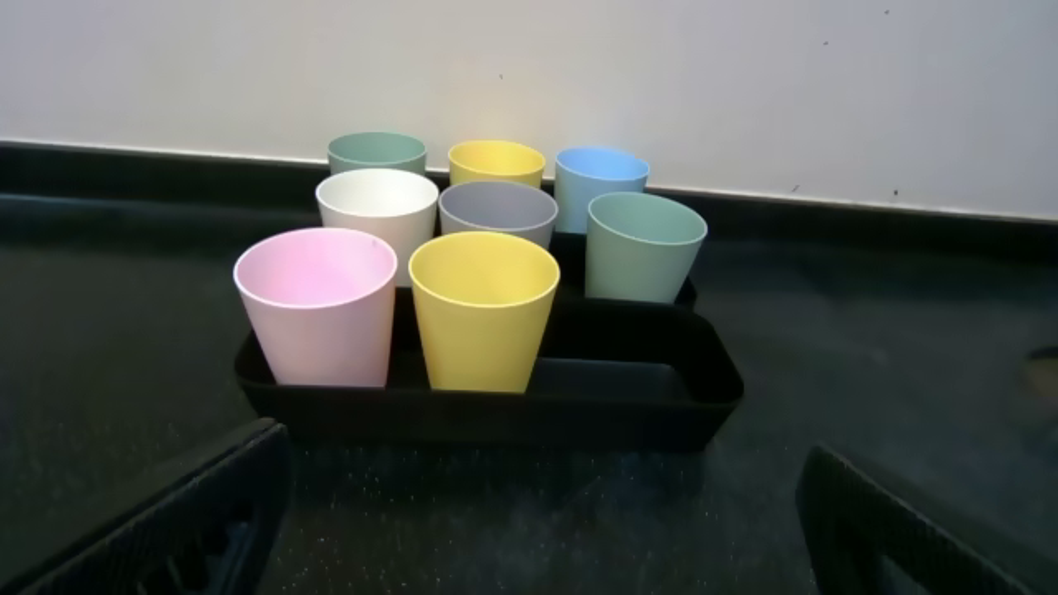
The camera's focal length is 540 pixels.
**Question:** Seen by the camera, which item is not farther left, the yellow cup at x=483, y=271 or the pink cup at x=314, y=273?
**Answer:** the yellow cup

**Question:** If someone named the wrong side of the pink cup at x=314, y=273 for the yellow cup at x=483, y=271 from the camera's view, which side would the error say: right or left?
**Answer:** left

